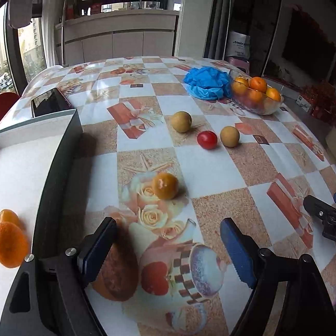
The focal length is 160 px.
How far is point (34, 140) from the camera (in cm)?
16.5
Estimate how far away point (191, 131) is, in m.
0.198
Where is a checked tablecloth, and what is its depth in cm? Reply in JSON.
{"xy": [208, 168], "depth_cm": 16.3}
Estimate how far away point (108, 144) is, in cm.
17.2
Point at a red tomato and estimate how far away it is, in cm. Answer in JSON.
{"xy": [207, 139], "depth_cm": 16.8}
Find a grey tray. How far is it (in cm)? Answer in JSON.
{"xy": [59, 165], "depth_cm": 12.0}
